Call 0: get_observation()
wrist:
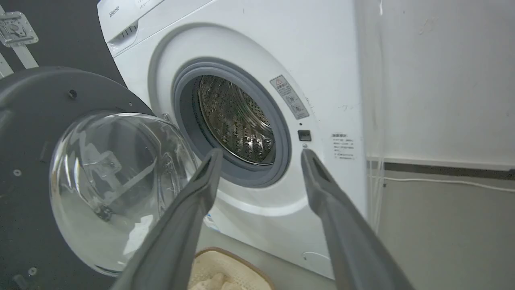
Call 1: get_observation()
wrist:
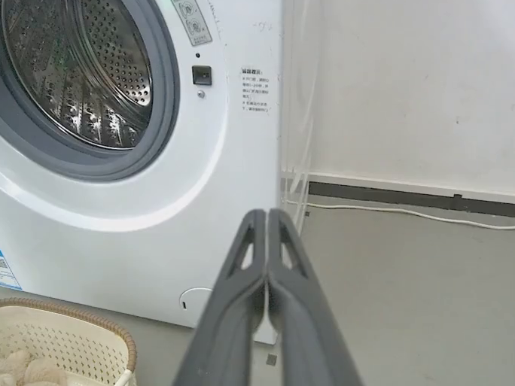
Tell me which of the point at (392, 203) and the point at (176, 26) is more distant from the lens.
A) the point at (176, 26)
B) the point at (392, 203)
B
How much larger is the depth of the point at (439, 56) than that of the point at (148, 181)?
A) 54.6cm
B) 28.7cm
B
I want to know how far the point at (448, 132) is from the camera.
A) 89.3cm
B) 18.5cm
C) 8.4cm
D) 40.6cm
A
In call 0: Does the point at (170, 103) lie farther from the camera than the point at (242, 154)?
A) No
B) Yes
A
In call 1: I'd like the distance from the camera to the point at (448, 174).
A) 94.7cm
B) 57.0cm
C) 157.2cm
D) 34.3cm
A
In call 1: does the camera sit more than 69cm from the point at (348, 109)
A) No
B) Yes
B
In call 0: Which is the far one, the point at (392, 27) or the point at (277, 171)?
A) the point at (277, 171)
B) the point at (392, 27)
B
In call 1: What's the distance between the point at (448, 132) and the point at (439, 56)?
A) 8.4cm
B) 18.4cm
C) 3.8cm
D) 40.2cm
B
